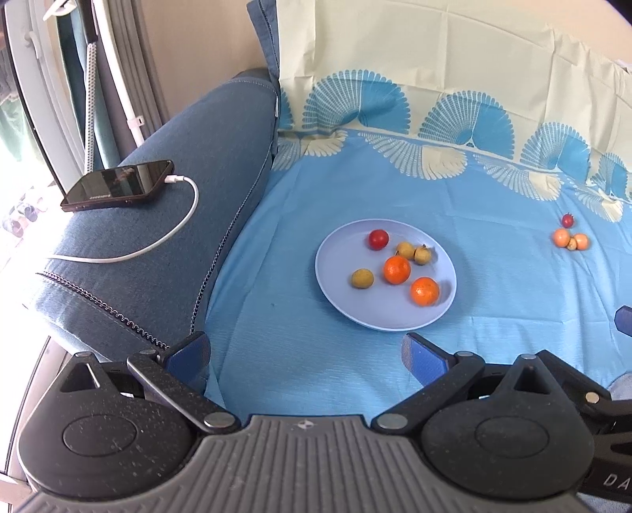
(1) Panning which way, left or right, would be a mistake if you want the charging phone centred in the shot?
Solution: right
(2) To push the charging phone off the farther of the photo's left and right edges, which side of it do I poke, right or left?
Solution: left
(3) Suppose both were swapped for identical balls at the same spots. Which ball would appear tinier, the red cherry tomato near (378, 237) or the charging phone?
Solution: the red cherry tomato
